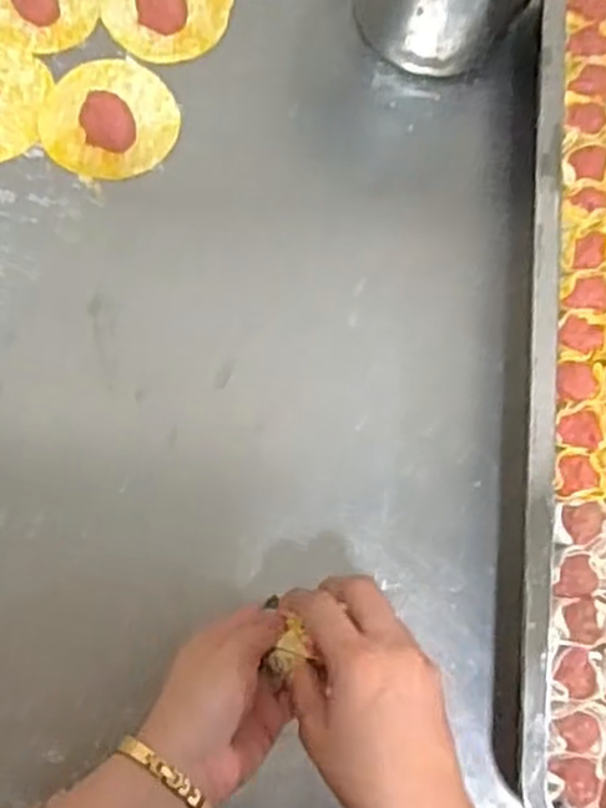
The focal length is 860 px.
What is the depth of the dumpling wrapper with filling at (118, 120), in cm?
55.4
